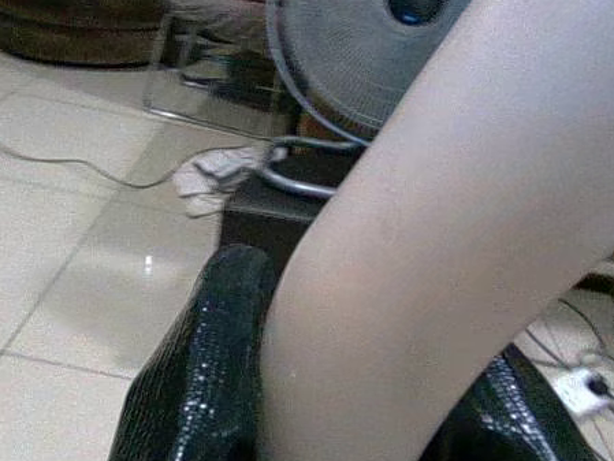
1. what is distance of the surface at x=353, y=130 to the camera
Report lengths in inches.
34.8in.
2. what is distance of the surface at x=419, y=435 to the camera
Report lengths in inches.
2.4in.
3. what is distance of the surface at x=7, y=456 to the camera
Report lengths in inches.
29.7in.
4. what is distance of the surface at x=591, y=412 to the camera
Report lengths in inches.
38.4in.
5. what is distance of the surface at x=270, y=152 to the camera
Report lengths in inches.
38.4in.
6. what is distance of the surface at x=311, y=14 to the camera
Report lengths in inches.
33.5in.
